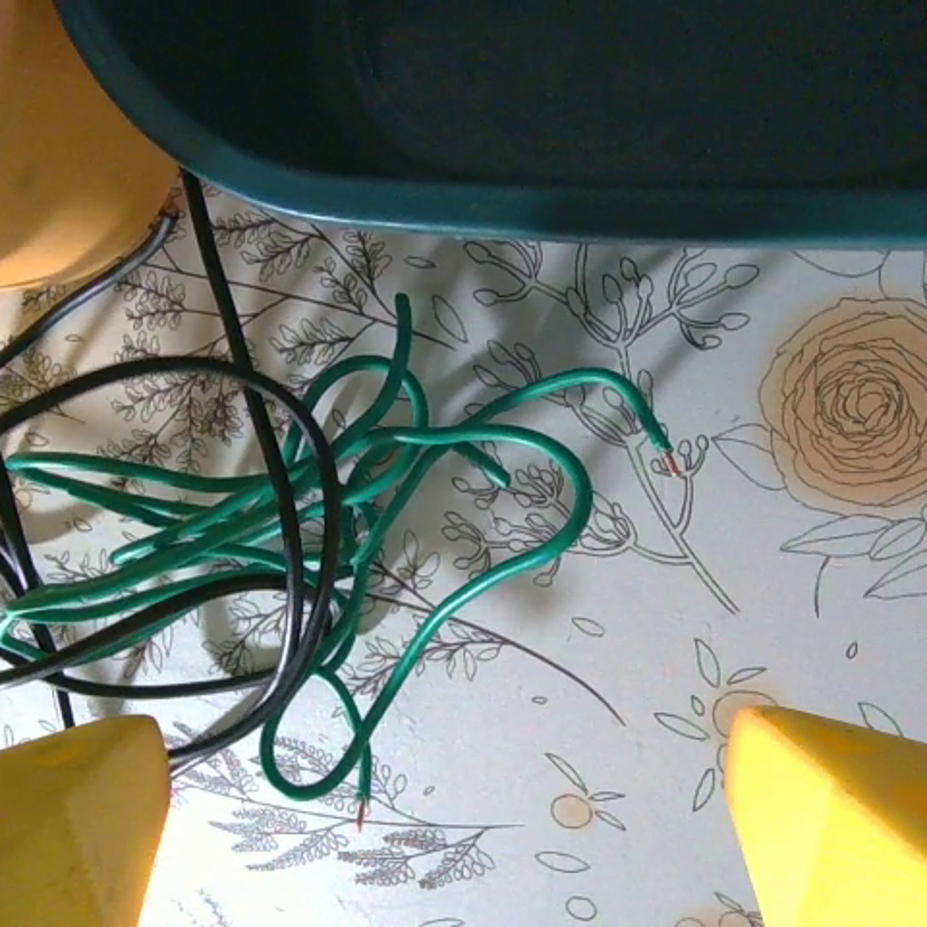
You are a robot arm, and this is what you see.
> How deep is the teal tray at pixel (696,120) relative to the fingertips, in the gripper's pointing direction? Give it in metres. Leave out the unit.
0.08
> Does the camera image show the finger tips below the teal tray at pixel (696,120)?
yes
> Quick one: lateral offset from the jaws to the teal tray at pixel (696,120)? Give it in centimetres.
right by 5
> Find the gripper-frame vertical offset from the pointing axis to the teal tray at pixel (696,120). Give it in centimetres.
up by 7
